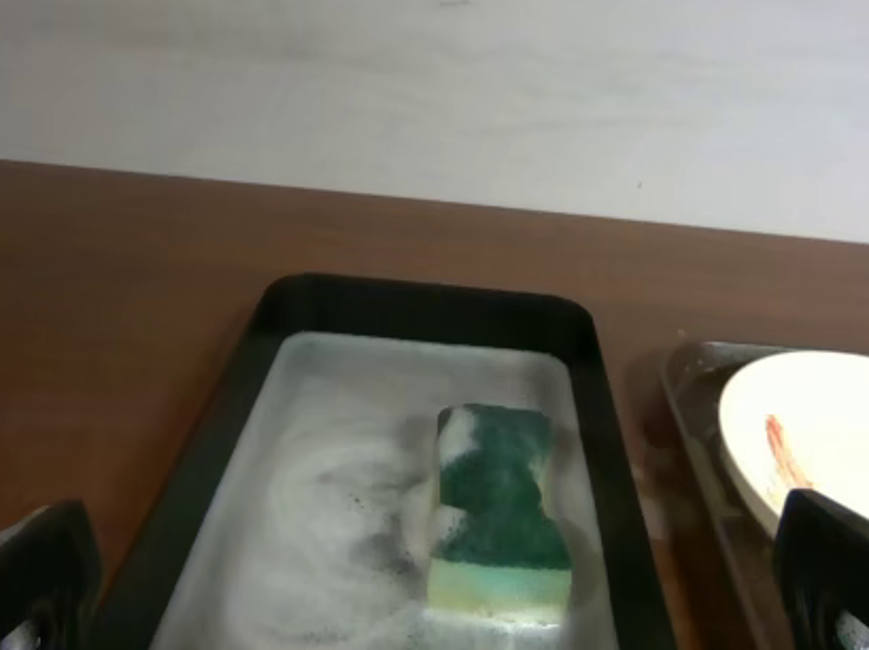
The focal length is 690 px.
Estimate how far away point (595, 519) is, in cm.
31.2
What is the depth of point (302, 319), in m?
0.417
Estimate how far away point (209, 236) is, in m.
0.531
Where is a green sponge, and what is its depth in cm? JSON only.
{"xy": [498, 576], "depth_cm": 25.5}
